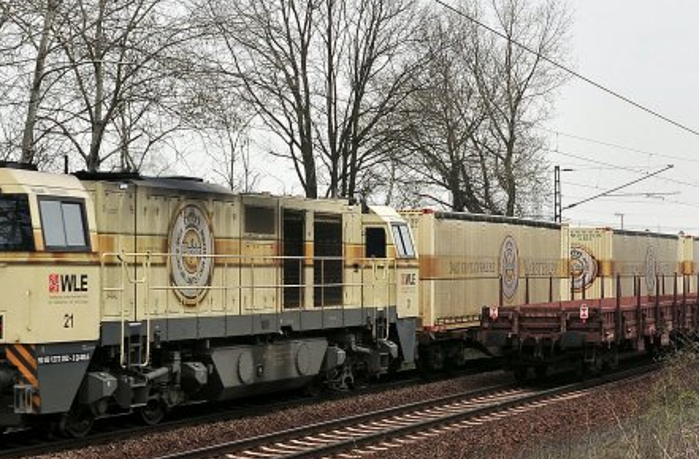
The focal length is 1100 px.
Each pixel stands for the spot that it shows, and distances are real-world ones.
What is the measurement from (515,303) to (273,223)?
905 centimetres

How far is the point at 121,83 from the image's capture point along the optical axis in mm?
24527

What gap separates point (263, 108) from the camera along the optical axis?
137 feet

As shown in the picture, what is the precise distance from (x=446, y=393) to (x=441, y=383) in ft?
6.32

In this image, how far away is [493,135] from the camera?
48405 mm

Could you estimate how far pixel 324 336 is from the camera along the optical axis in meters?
19.4

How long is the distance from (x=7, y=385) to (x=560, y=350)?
40.8 feet

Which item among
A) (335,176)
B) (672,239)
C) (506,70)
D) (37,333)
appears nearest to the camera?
(37,333)

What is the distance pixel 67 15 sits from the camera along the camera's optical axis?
22303 millimetres

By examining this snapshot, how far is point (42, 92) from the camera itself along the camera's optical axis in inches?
908

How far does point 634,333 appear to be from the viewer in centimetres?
2313

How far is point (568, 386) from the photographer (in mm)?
22014

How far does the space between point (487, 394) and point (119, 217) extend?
9165 mm

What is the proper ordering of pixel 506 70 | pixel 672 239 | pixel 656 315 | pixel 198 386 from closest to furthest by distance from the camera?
pixel 198 386
pixel 656 315
pixel 672 239
pixel 506 70

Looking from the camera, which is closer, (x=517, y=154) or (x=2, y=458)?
(x=2, y=458)

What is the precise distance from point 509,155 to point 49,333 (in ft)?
121

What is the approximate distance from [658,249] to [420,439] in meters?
17.2

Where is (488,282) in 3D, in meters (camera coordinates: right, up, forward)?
(3.17, -1.20, 24.75)

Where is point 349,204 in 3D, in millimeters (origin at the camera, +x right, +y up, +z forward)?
(9, 459, 20374)

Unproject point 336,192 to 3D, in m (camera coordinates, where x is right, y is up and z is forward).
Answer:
(-0.46, 1.40, 41.17)

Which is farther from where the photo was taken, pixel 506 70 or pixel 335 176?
pixel 506 70

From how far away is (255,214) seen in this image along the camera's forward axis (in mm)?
17469

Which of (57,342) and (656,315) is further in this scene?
(656,315)
